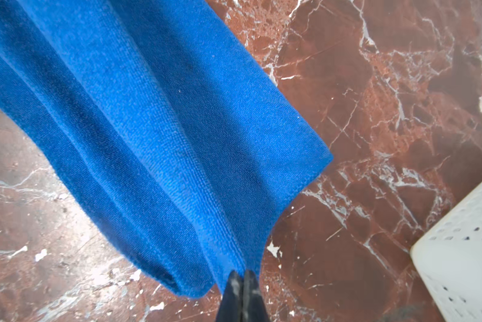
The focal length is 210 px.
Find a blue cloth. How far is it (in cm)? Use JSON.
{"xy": [178, 147], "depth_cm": 11.7}
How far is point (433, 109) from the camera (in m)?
0.224
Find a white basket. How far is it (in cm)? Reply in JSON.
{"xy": [475, 256], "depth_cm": 14.6}
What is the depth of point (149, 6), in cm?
17.6
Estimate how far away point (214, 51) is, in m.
0.179
